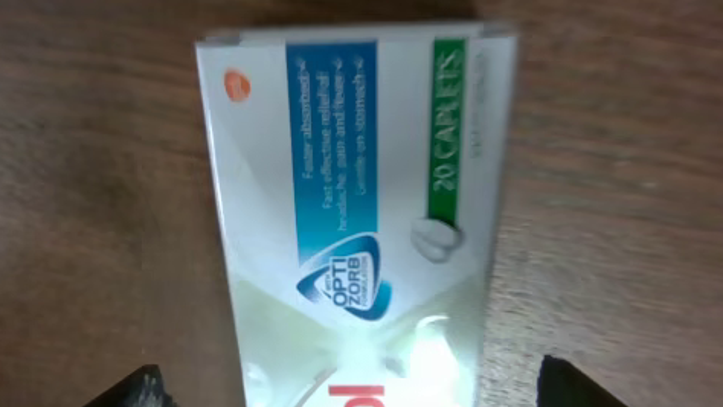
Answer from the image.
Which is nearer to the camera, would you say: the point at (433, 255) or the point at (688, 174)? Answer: The point at (433, 255)
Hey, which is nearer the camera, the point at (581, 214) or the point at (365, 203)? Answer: The point at (365, 203)
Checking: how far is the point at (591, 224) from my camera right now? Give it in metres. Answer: 0.118 m
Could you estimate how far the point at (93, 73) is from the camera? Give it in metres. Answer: 0.103 m
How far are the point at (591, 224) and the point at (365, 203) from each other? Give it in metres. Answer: 0.062 m
